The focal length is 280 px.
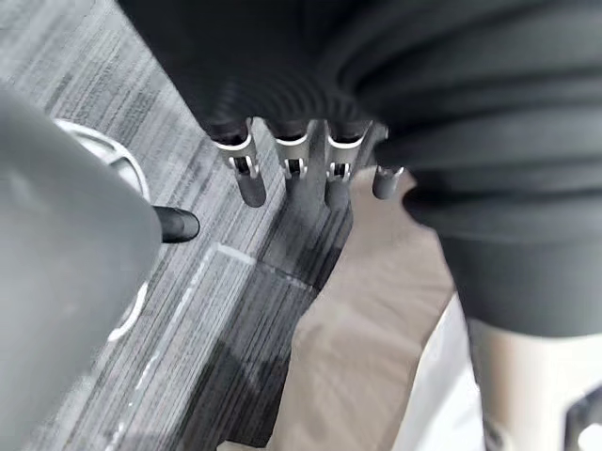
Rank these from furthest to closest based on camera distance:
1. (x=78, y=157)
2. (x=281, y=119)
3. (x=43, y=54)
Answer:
(x=43, y=54)
(x=78, y=157)
(x=281, y=119)

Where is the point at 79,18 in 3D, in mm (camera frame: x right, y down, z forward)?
(-413, -390, 508)

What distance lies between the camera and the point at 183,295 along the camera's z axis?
58.2cm

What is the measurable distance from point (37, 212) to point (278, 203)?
21.45 inches

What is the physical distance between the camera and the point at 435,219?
6.2cm

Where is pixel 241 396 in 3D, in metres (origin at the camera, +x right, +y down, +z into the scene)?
(-0.148, 0.355, 0.625)

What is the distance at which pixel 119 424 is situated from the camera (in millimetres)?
554

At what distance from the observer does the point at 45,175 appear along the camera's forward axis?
0.10 meters

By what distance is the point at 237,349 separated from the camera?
61.8 centimetres

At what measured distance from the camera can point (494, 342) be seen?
0.07 metres

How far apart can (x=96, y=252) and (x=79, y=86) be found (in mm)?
575

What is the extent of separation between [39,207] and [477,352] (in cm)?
14.5

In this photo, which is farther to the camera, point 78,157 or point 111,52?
point 111,52

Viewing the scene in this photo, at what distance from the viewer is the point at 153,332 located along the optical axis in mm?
567

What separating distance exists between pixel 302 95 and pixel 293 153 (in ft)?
0.23

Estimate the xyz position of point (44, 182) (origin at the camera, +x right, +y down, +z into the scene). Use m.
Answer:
(-0.094, -0.018, 0.101)

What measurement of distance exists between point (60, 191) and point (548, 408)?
16.1 centimetres

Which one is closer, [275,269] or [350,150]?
[350,150]

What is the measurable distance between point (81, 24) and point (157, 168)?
280 mm

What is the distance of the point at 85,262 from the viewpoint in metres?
0.12

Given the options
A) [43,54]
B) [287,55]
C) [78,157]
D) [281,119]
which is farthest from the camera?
[43,54]

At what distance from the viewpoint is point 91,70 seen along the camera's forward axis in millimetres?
515
